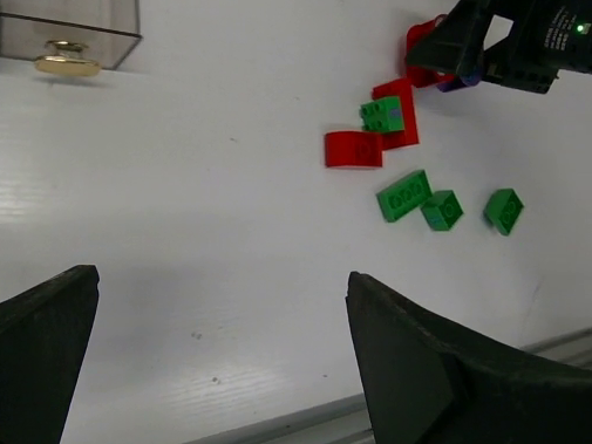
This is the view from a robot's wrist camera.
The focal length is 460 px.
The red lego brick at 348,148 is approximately 3.3 cm in width.
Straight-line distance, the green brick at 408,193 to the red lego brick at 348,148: 9.8 cm.
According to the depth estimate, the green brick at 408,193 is 46.4 cm from the camera.
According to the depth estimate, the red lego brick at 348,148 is 41.1 cm from the camera.
